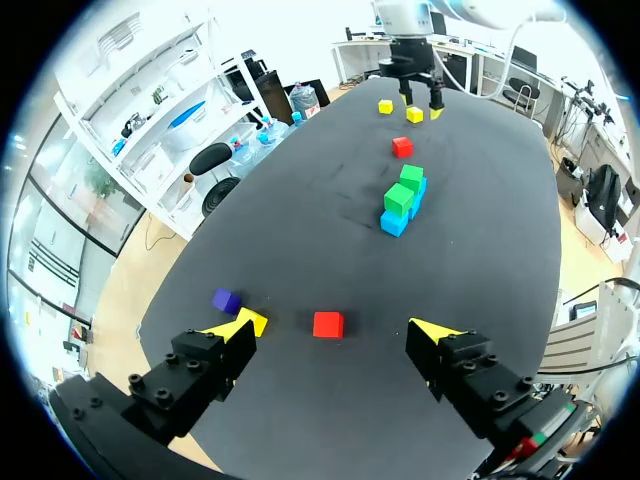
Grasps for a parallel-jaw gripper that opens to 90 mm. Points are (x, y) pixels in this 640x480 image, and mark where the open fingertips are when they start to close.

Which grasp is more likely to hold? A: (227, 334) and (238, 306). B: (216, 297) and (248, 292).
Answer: B

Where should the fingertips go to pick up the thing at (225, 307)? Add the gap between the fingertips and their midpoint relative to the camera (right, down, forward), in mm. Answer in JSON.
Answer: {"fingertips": [[225, 319], [235, 287]], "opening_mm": 55, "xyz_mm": [-158, 94, 299]}

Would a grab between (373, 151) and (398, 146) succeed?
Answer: No

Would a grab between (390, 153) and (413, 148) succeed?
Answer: Yes

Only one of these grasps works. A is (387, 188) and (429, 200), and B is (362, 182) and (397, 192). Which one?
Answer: A

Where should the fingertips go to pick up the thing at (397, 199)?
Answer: [[386, 186], [428, 206]]

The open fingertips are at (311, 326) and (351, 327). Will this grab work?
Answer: Yes

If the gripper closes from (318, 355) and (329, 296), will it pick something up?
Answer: Yes

